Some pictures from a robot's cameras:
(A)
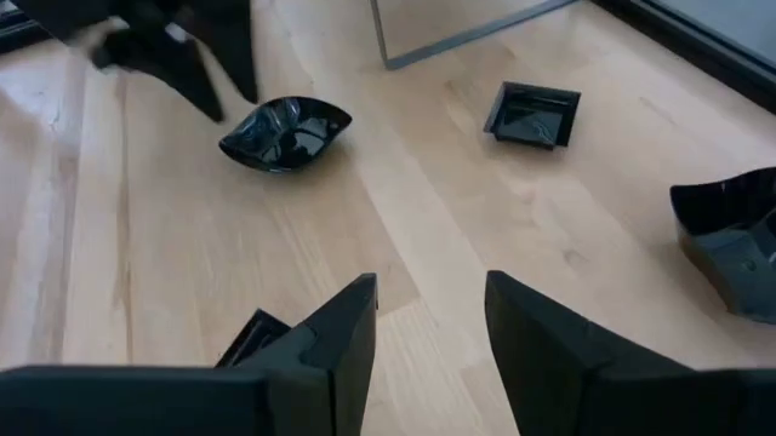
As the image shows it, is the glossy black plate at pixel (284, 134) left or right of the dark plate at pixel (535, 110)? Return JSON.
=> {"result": "left"}
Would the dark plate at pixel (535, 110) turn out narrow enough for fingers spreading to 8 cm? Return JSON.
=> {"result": true}
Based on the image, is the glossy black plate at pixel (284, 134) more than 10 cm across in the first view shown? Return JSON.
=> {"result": false}
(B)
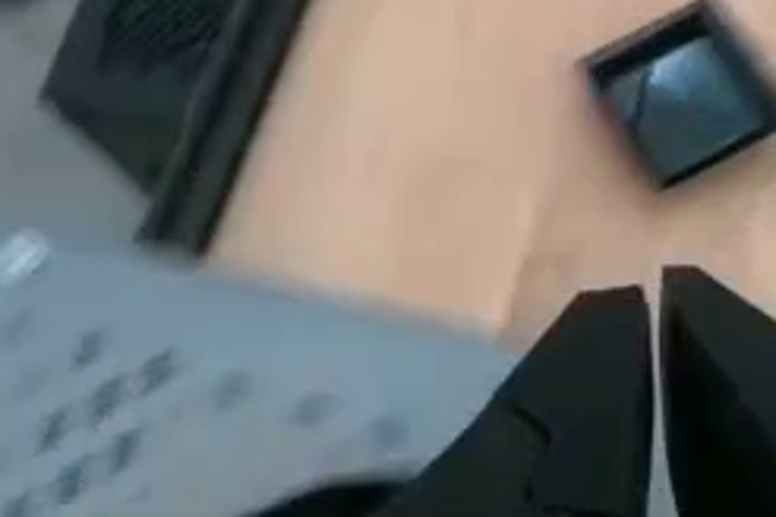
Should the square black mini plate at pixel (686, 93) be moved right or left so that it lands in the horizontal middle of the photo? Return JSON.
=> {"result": "left"}
